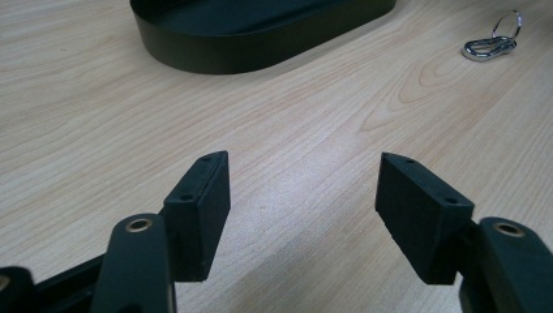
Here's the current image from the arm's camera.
1. Locate a clasp and estimate the distance from the camera (cm). If it isn't there, say absent.
[489, 43], 24.7 cm
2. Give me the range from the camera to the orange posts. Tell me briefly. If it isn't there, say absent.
absent
